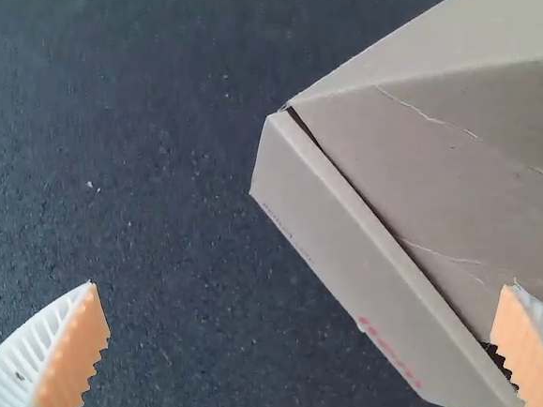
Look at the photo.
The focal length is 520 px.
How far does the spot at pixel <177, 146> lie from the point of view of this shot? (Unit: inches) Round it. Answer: 9
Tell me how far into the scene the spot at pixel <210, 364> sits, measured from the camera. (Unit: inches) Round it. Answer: 8
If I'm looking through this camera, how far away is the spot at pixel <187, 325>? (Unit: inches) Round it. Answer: 9
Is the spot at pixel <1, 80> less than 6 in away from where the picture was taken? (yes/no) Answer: No.
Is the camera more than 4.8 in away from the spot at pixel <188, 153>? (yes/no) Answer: Yes.
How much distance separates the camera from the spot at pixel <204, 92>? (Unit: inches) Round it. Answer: 10
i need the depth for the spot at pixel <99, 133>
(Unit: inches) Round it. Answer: 9
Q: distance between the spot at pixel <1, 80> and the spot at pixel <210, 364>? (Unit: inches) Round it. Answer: 7
